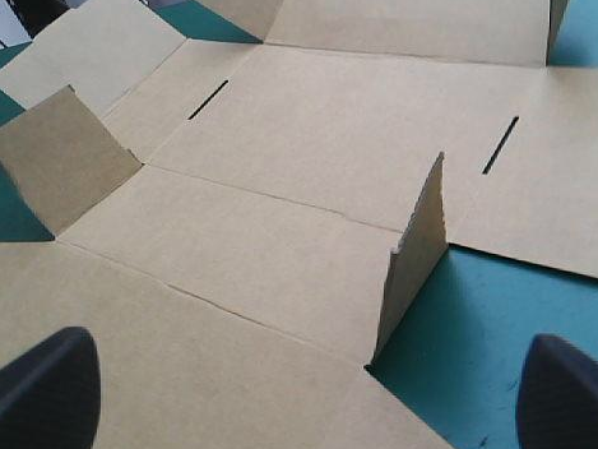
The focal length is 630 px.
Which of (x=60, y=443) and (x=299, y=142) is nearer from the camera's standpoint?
(x=60, y=443)

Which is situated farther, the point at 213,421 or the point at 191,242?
the point at 191,242

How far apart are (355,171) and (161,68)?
29.0 centimetres

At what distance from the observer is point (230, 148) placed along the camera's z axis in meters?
0.514

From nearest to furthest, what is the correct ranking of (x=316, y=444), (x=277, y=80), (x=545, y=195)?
(x=316, y=444), (x=545, y=195), (x=277, y=80)

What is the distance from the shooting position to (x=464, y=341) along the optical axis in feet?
1.107

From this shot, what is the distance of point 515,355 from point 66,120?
14.45 inches

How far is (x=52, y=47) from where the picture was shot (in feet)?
1.987

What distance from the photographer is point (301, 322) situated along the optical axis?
0.376 metres

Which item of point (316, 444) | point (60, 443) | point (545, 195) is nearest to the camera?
point (60, 443)

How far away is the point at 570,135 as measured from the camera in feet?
1.350

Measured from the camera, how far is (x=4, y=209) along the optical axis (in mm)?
556

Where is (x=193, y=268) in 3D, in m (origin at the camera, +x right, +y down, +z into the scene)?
(-0.073, 0.030, 0.433)

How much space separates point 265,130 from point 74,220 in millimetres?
170

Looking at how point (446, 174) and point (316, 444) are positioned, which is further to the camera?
point (446, 174)

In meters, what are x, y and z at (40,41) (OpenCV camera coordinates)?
(-0.247, -0.175, 0.603)

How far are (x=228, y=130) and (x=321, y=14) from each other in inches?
6.27

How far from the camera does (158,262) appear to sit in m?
0.449

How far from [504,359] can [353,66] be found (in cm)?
30.3

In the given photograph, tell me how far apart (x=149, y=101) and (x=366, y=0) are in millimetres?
225

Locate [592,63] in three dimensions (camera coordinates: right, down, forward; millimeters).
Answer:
(213, -117, 456)

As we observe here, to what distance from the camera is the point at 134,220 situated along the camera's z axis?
48.8 cm

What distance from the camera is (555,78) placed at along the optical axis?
45.3 cm
